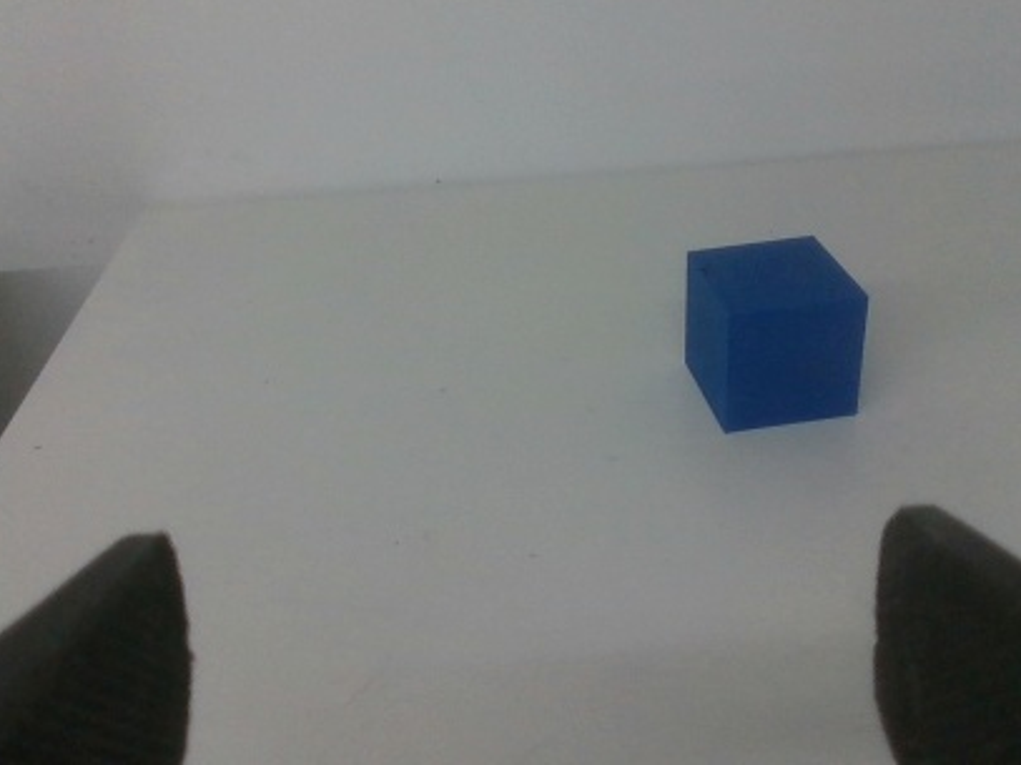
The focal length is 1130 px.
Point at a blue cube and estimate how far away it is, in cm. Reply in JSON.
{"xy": [773, 297], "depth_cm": 39.5}
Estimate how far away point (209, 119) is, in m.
0.616
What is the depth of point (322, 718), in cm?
31.4
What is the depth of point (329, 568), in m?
0.369
